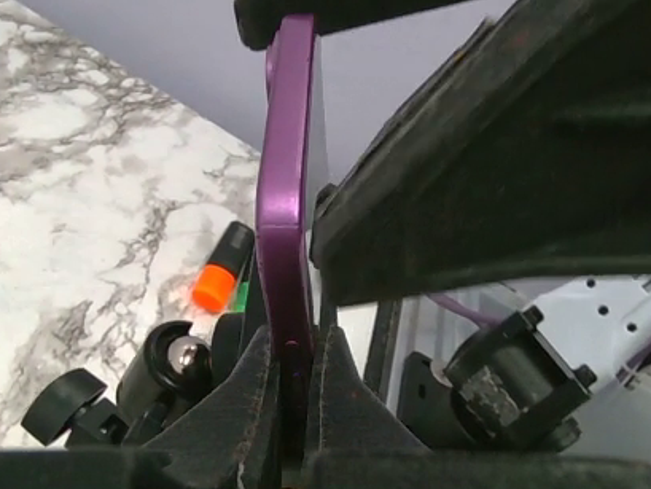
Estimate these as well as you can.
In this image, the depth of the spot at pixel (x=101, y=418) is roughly 19.7 centimeters.
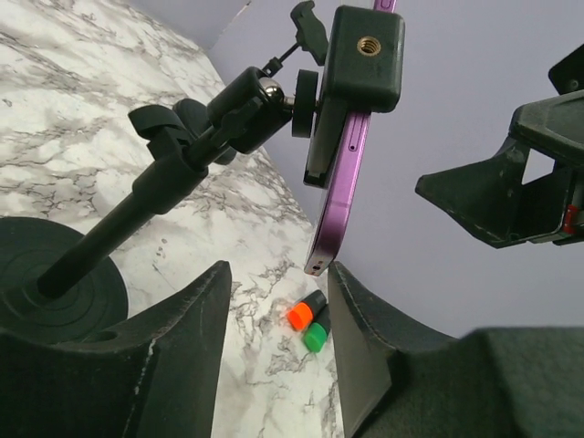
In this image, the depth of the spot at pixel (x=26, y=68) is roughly 32.3 centimeters.
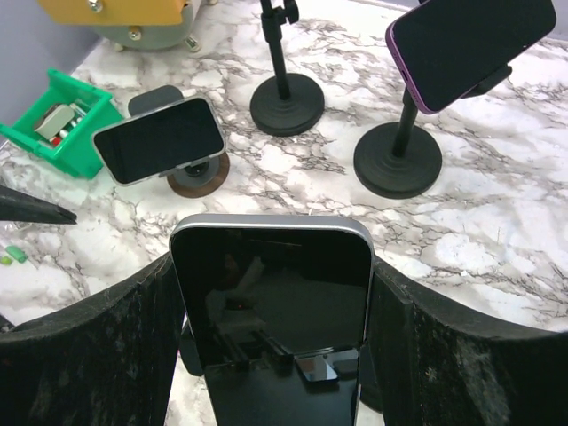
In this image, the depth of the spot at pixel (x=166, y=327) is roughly 11.8 centimeters.
